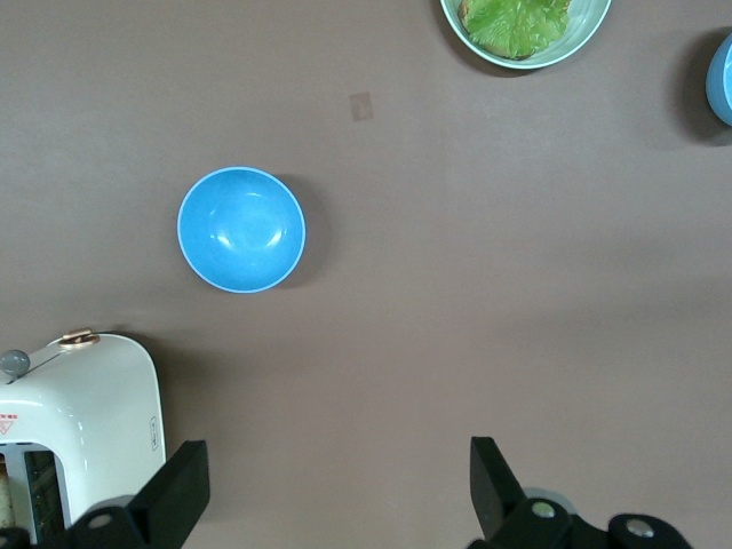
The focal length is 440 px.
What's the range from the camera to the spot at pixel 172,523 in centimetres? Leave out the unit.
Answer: 12.3
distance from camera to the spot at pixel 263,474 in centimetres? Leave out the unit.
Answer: 58.2
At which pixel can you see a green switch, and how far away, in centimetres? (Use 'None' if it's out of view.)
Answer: None
